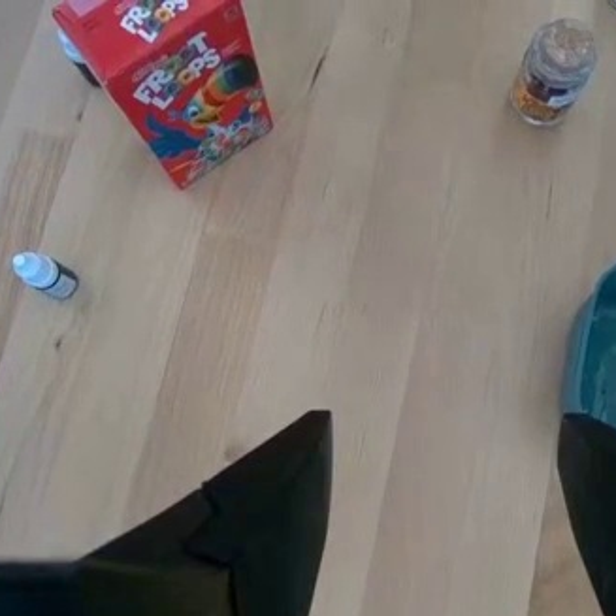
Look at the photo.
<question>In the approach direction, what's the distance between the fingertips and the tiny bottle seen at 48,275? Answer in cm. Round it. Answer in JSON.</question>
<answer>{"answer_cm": 23}</answer>
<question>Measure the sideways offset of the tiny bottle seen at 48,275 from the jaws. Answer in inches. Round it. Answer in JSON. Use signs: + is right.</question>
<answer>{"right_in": -8}</answer>
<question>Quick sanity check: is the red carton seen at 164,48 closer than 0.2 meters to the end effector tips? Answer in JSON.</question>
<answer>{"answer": false}</answer>
